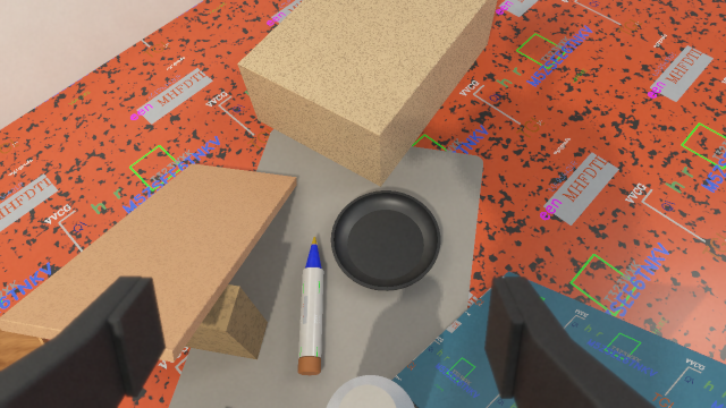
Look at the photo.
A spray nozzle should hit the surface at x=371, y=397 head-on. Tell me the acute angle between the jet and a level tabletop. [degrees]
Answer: 90
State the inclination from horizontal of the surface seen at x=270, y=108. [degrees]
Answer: 90
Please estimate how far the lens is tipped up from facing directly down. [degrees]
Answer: 29
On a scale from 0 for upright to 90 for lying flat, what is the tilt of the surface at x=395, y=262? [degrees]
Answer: 90
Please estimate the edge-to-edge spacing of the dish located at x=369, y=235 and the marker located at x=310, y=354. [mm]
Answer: 12
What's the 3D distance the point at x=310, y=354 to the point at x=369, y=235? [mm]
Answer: 121
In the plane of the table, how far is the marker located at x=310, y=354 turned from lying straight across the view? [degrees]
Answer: 89
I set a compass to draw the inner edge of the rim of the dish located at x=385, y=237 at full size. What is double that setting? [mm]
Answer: 93
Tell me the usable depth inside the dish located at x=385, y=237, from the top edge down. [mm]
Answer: 12
